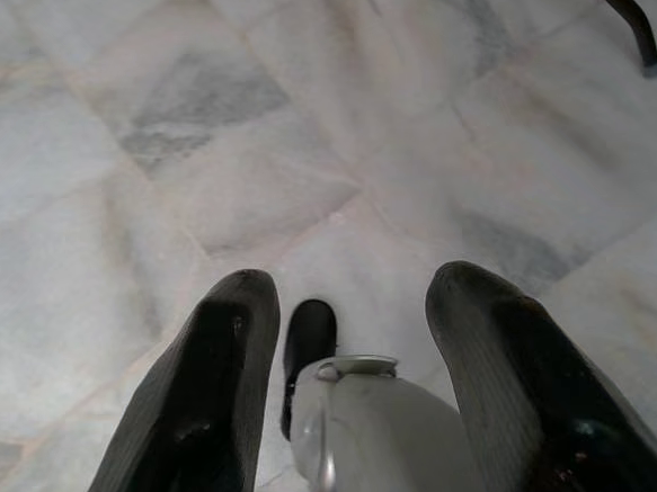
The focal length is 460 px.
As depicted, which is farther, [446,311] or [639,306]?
[639,306]

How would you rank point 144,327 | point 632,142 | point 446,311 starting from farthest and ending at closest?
point 632,142, point 144,327, point 446,311

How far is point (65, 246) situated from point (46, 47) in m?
0.31

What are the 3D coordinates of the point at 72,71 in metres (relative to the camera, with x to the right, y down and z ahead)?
(-0.389, -0.266, 0.689)

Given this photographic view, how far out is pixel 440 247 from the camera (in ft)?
2.21

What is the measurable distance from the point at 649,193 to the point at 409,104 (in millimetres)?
428

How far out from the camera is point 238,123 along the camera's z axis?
68.7cm

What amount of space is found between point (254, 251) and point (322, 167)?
6.36 inches

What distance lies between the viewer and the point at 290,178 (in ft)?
2.23

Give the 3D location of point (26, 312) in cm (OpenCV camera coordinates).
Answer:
(-43.0, 9.5, 63.9)

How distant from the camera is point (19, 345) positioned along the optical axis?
2.076 ft

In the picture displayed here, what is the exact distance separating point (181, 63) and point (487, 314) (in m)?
0.73

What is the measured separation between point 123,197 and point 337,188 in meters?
0.32

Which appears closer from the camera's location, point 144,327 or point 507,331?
point 507,331

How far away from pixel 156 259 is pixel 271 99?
29.3 centimetres

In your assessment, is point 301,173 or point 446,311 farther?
point 301,173

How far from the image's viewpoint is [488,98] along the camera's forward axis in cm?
72.3

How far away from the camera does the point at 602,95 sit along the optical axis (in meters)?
0.80

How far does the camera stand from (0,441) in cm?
61.3

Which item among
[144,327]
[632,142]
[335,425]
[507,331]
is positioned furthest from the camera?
[632,142]

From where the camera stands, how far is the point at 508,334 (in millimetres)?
69

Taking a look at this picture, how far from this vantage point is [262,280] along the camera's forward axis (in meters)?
0.10

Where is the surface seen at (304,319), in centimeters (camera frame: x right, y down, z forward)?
(-3.3, 10.3, 64.2)
